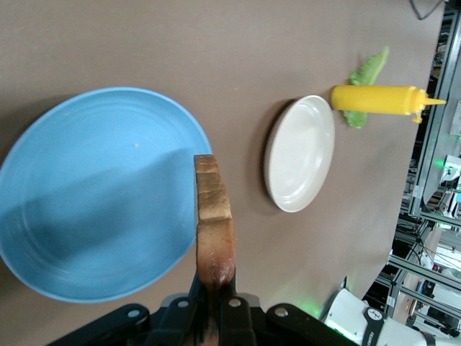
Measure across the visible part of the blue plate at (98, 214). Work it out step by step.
Real size ≈ 19.3 cm
Opposite edges: (78, 301), (119, 87)
Size in pixels = √((119 - 78)² + (301 - 87)²) = 218 px
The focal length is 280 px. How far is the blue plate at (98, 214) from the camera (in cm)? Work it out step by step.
Distance from the camera = focal length × real size / size in pixels = 280 × 19.3 / 218 = 24.8 cm
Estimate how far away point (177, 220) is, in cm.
32.3
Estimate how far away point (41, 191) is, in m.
0.22
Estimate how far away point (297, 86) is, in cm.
46.2
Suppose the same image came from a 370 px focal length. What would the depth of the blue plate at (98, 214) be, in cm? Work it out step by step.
Distance from the camera = focal length × real size / size in pixels = 370 × 19.3 / 218 = 32.8 cm
